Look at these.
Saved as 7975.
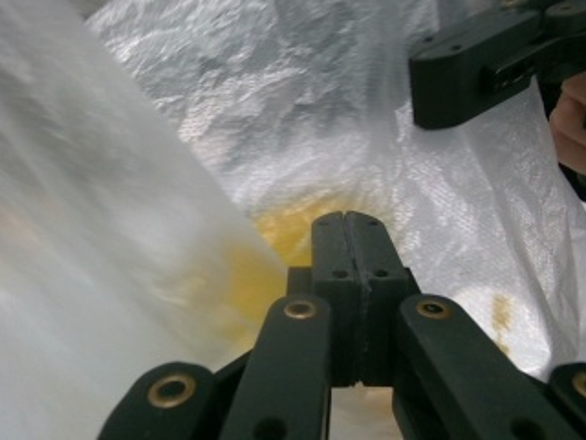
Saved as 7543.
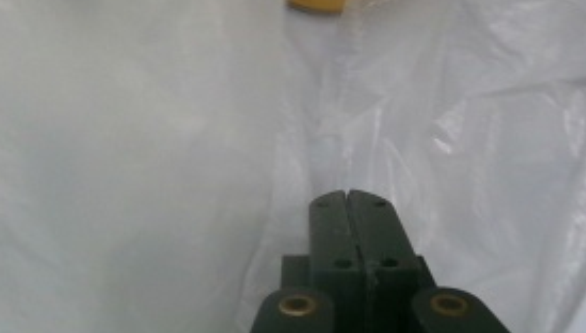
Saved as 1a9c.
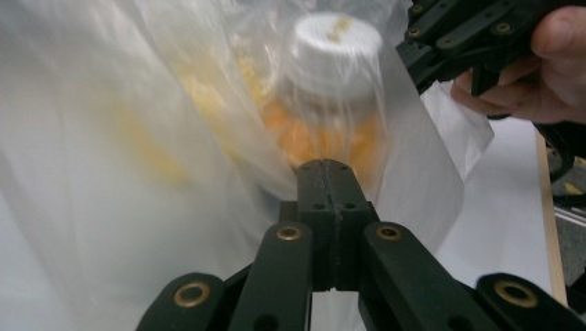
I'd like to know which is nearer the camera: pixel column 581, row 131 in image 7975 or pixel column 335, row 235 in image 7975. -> Pixel column 335, row 235 in image 7975.
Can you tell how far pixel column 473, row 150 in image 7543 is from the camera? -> Approximately 5.7 inches.
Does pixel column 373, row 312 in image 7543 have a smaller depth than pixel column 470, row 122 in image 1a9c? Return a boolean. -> True
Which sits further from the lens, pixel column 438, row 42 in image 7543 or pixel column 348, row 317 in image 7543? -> Pixel column 438, row 42 in image 7543.
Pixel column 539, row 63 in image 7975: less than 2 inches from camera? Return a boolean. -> False
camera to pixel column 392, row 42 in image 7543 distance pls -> Approximately 6.1 inches.
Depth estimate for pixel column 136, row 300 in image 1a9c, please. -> Approximately 7.2 inches.
